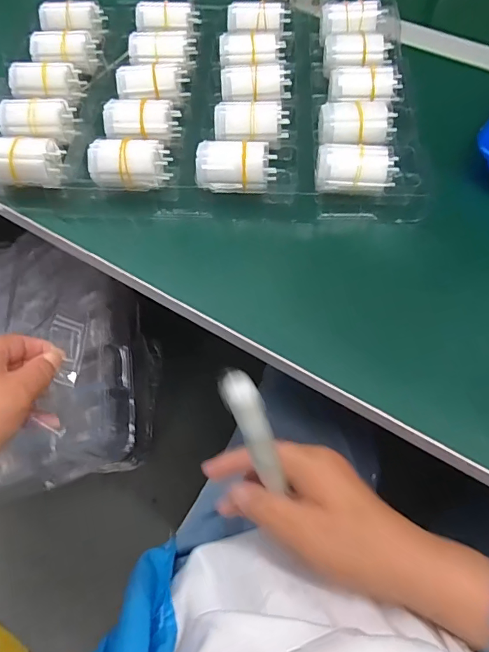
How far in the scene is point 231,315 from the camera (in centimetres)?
44.3

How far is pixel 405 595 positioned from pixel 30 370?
28.9cm

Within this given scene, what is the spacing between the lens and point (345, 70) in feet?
1.311

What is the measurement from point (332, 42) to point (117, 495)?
83.6 centimetres

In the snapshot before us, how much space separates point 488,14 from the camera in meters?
1.316

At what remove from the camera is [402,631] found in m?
0.261

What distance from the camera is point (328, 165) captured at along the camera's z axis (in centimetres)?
35.5

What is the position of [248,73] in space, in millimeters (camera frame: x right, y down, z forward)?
(4, -231, 403)

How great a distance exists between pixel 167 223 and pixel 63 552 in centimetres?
75.5

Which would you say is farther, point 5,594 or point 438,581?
point 5,594

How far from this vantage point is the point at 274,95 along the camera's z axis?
1.345ft

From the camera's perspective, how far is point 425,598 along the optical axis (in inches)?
10.26

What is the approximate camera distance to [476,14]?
4.394 ft

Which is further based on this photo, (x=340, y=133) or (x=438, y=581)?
(x=340, y=133)

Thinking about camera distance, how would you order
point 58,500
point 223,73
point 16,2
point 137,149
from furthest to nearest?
point 58,500, point 16,2, point 223,73, point 137,149

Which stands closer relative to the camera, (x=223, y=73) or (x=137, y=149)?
(x=137, y=149)

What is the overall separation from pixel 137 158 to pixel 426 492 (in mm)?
447

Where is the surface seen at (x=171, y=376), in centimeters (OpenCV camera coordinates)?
(-16.7, 11.6, 100.5)

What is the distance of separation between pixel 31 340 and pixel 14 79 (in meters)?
0.254

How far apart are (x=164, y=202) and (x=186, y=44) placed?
0.590 ft

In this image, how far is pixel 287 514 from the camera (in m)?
0.273

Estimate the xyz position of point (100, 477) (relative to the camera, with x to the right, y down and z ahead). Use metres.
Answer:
(-0.287, 0.303, 0.878)

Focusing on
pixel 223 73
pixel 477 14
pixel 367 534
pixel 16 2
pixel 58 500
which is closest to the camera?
pixel 367 534
